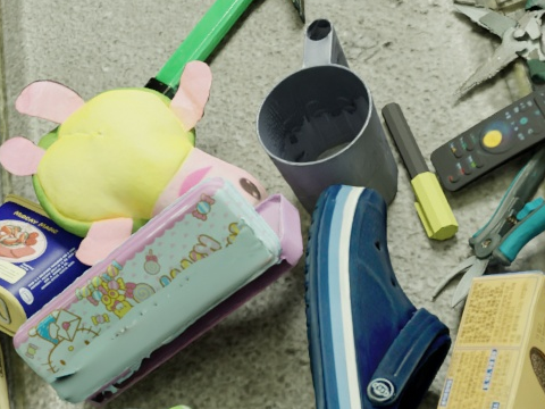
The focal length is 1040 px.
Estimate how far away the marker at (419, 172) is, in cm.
78.3
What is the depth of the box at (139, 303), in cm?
74.3
